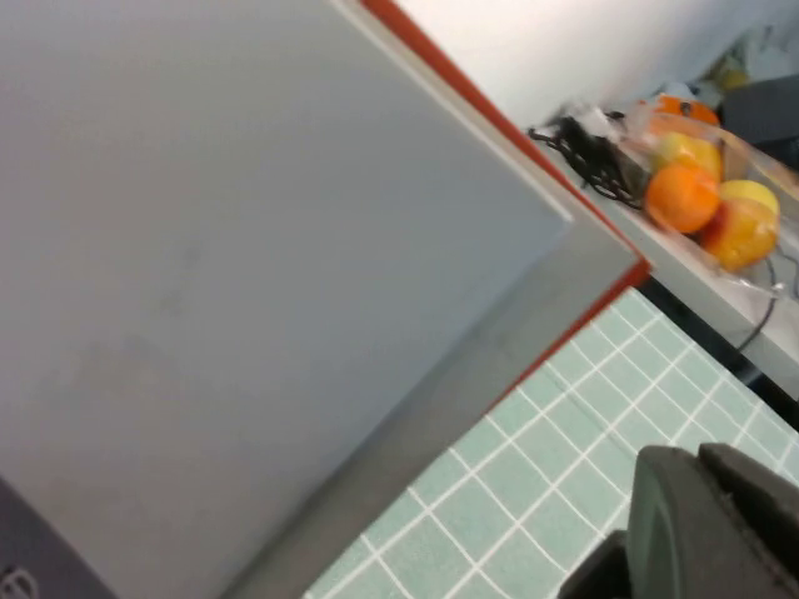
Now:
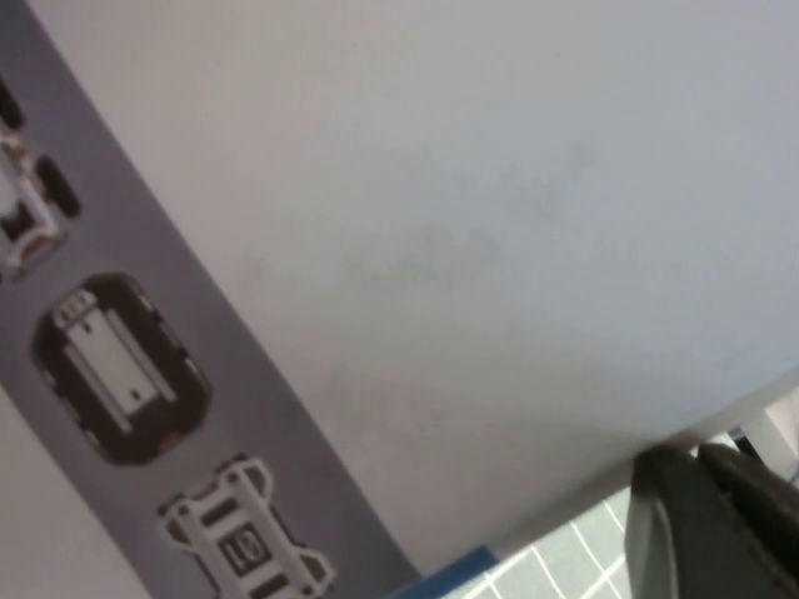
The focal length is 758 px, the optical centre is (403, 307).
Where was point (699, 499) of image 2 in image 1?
on the gripper
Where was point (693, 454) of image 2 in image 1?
on the gripper
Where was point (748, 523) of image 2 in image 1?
on the gripper
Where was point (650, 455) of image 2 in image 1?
on the gripper
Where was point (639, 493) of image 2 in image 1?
on the gripper
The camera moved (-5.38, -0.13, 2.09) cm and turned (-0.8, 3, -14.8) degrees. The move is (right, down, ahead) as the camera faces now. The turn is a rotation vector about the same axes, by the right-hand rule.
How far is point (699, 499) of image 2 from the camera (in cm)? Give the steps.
Match in image 1: it moves with the camera, so can't triangulate
Estimated depth ≈ 9.5 cm
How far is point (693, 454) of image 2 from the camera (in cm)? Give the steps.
Match in image 1: it moves with the camera, so can't triangulate
Estimated depth ≈ 11.0 cm
